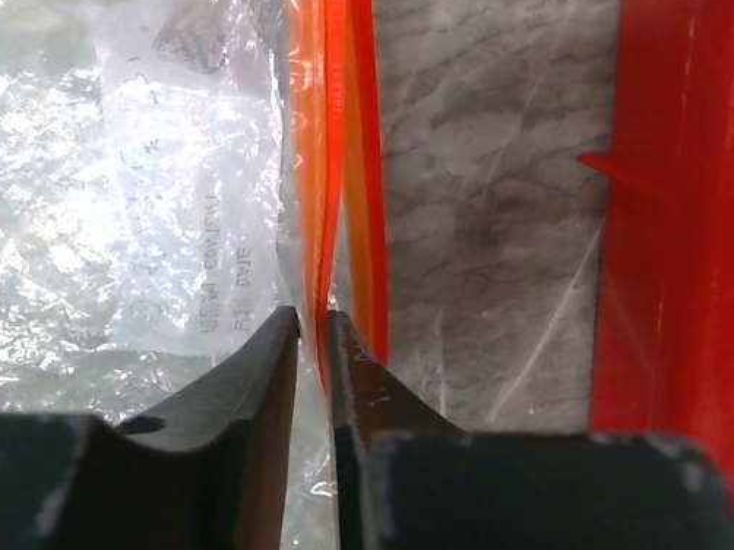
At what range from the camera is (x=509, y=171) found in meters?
0.18

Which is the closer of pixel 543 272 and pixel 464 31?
pixel 464 31

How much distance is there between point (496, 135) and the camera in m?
0.17

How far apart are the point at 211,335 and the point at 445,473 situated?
0.553 feet

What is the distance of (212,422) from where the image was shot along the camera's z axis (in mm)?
77

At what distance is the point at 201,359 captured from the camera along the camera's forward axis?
0.19 metres

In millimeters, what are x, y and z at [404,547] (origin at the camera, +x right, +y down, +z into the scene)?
(2, 14, 30)

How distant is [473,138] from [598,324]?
7.5 centimetres

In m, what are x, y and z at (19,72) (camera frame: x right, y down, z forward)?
(-0.099, -0.058, 0.154)

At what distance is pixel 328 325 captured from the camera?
141mm

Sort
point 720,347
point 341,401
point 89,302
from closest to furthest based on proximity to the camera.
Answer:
point 341,401 < point 720,347 < point 89,302

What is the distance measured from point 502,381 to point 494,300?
0.104 ft

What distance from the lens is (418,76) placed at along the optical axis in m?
0.17

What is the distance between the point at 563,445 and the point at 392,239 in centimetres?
15.1

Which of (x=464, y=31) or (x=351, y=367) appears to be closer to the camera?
(x=351, y=367)

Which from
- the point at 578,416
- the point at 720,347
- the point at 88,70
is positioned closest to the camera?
the point at 720,347

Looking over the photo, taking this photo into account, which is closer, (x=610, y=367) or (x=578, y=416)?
(x=610, y=367)

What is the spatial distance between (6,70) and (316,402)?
142 millimetres

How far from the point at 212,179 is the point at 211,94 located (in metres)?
0.03

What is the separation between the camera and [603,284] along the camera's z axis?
18.5cm

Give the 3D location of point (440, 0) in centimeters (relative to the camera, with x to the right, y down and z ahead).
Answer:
(2.1, -7.7, 15.8)

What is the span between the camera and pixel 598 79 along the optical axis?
0.17 metres

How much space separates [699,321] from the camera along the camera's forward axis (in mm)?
114
